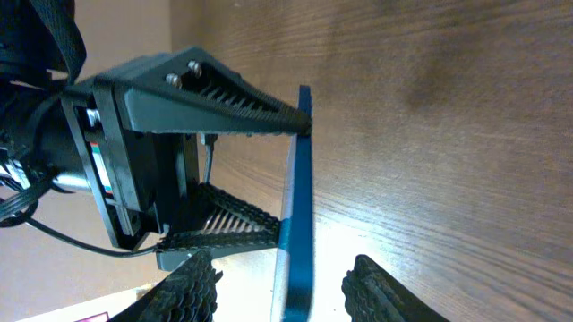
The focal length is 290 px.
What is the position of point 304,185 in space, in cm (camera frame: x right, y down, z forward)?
(0.8, 1.0, 11.0)

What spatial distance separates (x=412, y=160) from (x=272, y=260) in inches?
10.37

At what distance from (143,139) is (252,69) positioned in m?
0.302

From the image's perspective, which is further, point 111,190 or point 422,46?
point 422,46

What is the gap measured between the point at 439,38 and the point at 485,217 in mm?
124

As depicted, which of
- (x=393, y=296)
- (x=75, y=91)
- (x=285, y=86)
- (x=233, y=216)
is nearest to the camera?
(x=393, y=296)

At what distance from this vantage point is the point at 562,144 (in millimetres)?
151

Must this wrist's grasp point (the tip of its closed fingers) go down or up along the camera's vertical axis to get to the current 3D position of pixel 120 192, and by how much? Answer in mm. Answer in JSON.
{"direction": "up", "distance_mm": 19}

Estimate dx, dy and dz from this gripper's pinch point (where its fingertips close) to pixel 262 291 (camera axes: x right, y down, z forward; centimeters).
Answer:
(-3.2, 16.7, 35.2)

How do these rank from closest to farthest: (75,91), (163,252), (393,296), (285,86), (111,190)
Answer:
(393,296) < (75,91) < (111,190) < (163,252) < (285,86)

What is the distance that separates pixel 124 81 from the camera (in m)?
0.111

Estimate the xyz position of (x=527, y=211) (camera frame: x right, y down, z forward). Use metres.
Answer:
(0.141, 0.030, 0.166)

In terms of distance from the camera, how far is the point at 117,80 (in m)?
0.111

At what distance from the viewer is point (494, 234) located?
0.181m

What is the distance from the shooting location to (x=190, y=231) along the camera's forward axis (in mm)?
179

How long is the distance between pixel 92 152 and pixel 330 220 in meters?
0.229

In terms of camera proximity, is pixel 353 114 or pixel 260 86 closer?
pixel 353 114

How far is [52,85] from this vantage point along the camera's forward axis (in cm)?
17.1

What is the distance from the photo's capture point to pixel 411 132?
0.222 m

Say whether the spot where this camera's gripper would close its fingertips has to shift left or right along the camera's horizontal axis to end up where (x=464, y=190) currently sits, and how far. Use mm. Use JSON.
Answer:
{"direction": "right", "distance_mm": 121}

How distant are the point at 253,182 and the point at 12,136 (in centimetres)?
30.9

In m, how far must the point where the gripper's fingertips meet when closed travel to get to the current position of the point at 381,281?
0.034

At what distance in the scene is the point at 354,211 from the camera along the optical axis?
27.6 cm

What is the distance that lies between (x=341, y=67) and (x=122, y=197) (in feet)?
0.707

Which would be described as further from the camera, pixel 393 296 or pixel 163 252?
pixel 163 252

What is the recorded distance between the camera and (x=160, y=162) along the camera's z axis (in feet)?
0.554

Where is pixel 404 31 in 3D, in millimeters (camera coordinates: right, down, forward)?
(91, -97, 219)
